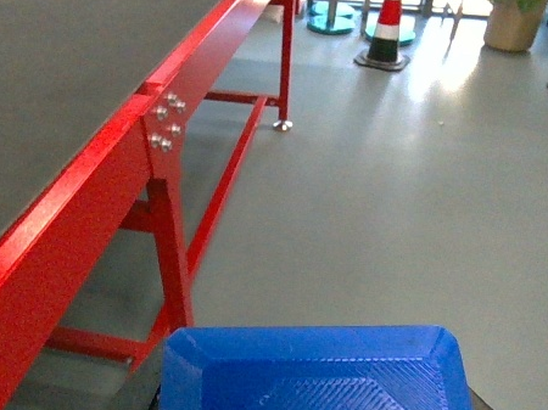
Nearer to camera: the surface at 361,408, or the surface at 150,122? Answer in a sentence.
The surface at 361,408 is in front.
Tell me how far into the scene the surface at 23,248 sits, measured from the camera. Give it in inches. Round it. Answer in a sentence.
The surface at 23,248 sits about 17 inches away.
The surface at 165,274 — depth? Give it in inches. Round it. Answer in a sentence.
Its depth is about 36 inches.
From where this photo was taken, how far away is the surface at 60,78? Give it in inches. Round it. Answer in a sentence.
The camera is 27 inches from the surface at 60,78.
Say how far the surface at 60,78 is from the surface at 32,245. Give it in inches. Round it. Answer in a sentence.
I'd say 14 inches.
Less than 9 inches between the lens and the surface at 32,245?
no
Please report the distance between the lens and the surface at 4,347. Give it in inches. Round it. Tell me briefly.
16 inches or so.
